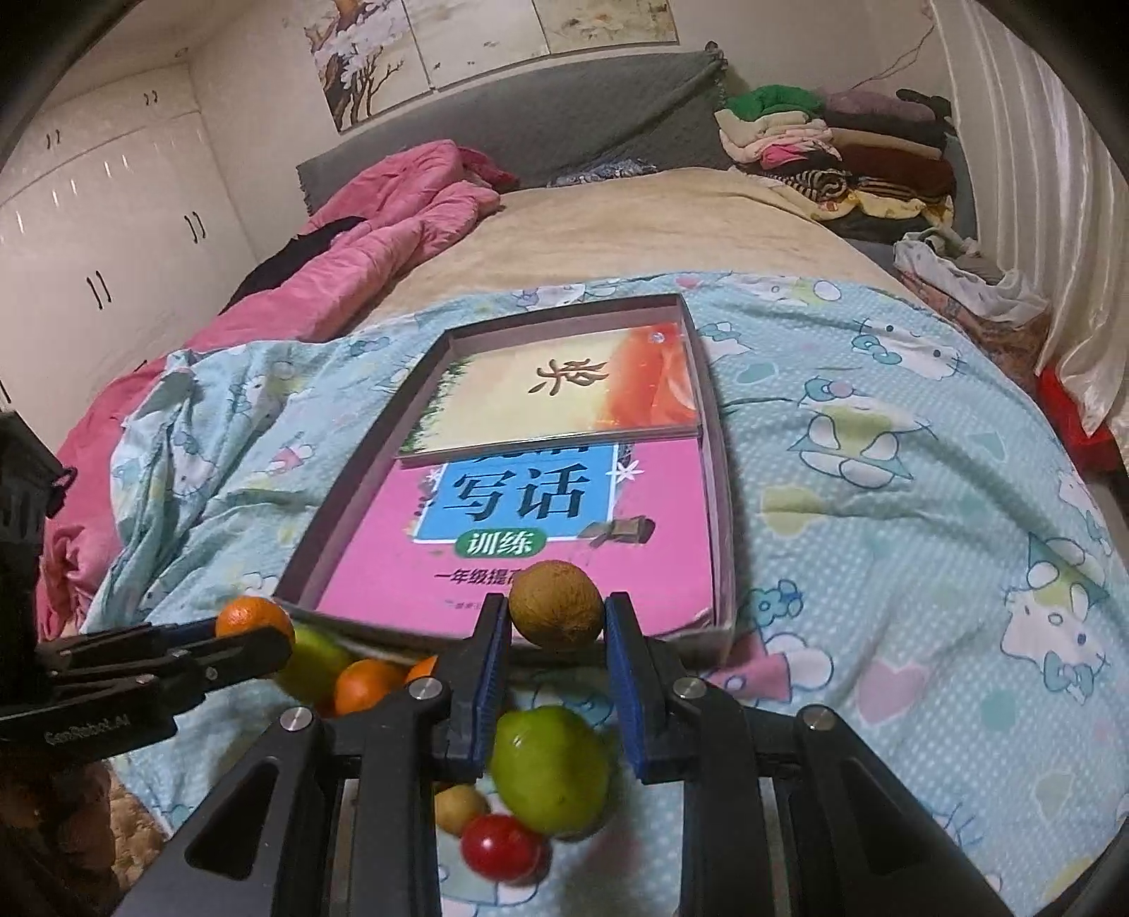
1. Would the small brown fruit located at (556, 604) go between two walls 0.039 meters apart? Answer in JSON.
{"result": true}
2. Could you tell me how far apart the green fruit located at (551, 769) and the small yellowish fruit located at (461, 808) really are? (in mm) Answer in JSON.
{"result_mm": 49}
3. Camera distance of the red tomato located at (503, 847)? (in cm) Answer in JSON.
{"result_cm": 11.5}
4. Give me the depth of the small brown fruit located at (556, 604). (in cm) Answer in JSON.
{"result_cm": 10.9}
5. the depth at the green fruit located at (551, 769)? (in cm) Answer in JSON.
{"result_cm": 12.5}
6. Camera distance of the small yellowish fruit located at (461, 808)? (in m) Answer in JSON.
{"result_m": 0.135}
